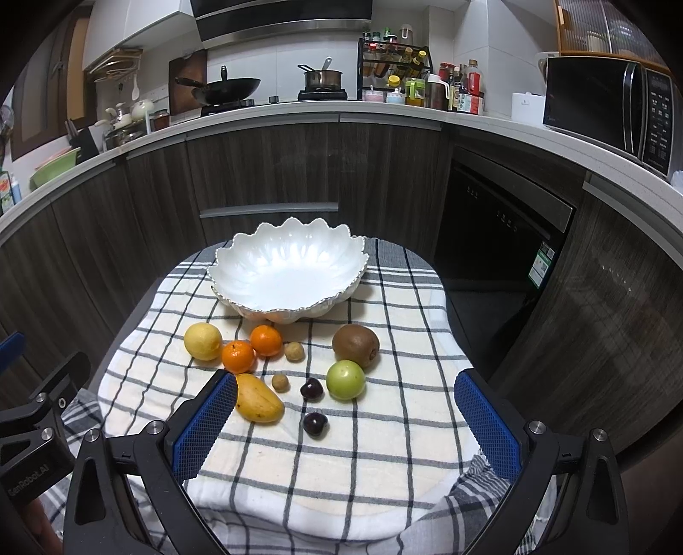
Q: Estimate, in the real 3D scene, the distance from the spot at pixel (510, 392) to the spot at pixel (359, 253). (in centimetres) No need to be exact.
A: 46 cm
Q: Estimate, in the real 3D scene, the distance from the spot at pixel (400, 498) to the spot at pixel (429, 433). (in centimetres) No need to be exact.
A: 9 cm
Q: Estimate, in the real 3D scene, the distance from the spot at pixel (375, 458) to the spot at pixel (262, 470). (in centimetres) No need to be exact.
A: 12 cm
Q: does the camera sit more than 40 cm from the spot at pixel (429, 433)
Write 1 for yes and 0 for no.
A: 0
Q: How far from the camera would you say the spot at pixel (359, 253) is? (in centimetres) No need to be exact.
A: 47 cm
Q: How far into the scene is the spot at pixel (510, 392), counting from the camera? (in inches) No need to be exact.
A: 19 in
